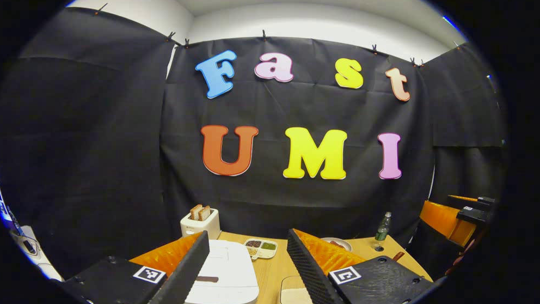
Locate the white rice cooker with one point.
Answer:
(222, 282)

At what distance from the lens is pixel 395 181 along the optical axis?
79.6 cm

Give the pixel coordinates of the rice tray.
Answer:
[294, 298]

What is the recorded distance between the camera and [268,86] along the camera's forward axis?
34.97 inches

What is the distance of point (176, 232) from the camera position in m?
0.85

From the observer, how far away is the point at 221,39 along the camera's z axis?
0.88 meters

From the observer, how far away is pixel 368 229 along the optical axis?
81.1cm

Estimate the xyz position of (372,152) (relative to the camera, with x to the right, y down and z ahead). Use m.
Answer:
(0.566, 0.001, 0.837)

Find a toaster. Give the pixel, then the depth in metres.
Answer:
[198, 226], 0.547 metres

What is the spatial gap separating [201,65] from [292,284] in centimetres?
130.0

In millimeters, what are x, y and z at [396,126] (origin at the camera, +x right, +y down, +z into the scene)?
(744, -174, 808)

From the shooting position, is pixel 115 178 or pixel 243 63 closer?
pixel 115 178

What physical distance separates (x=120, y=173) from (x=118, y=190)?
0.306ft

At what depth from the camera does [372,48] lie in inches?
32.38

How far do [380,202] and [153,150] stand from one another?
1.31 metres

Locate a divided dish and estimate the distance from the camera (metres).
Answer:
(261, 248), 0.645 metres

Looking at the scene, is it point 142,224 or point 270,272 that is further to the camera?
point 142,224

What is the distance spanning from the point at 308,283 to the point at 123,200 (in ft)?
2.95

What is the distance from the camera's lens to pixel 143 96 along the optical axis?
2.297 ft

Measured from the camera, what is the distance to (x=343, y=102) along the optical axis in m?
0.85

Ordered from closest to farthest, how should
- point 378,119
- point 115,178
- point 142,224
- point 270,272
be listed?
point 270,272 < point 115,178 < point 142,224 < point 378,119
